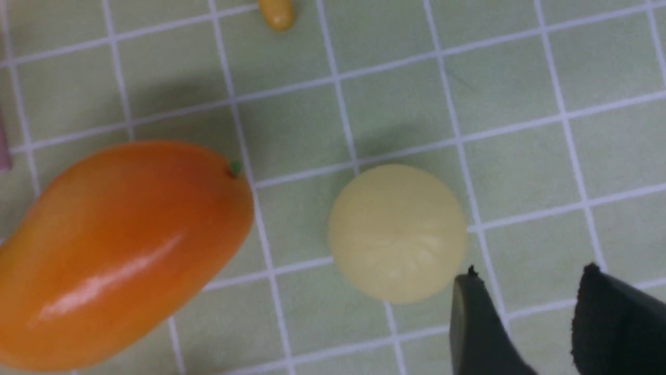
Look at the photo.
From the lens, point (34, 183) is about 22.1 cm away.
The Euclidean distance from point (629, 39) to point (634, 164) measures 5.6 cm.
Relative to the camera, point (634, 164) sits at a depth of 21.1 cm.
